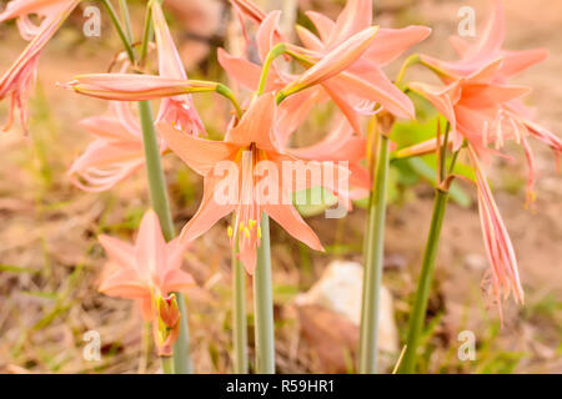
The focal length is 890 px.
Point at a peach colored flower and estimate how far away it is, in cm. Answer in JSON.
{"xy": [249, 195], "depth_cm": 47.8}
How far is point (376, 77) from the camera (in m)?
0.478
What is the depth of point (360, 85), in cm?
47.7
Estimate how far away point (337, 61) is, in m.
0.440
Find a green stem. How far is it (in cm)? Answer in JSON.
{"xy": [166, 226], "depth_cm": 56.9}
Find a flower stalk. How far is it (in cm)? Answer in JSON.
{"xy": [374, 261], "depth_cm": 58.2}
